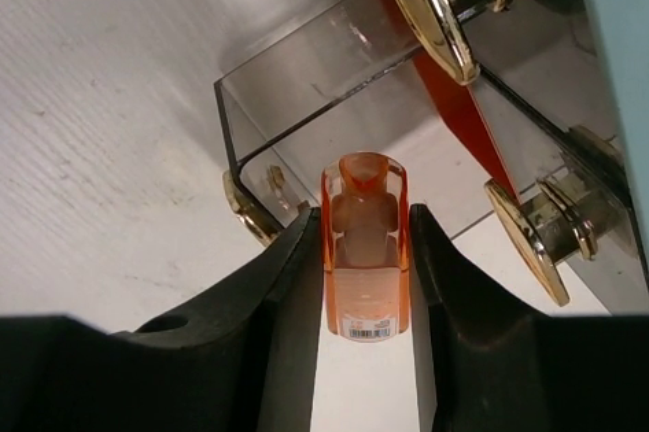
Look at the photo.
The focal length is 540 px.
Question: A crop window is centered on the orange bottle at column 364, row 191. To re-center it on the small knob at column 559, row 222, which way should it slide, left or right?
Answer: Right.

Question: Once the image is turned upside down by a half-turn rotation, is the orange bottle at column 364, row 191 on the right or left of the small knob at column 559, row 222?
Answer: Right.

